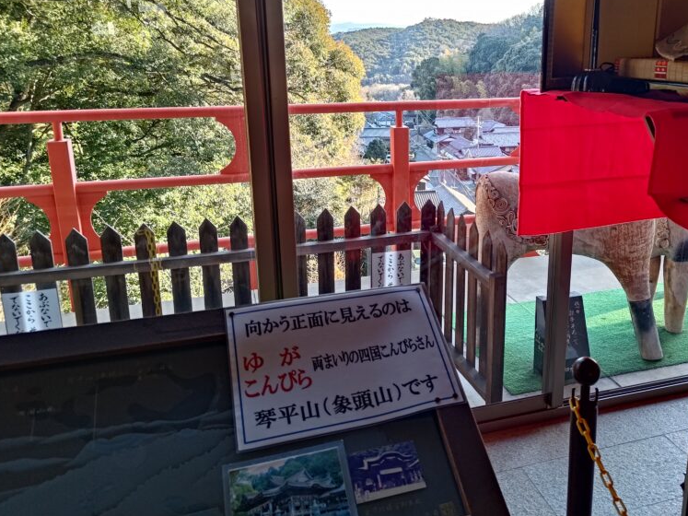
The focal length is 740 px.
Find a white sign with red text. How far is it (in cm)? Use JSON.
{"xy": [336, 363], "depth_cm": 96.8}
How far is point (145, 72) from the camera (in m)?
1.548
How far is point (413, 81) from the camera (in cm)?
186.6
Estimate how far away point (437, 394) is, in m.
0.961
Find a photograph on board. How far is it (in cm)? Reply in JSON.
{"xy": [386, 472], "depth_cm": 88.4}
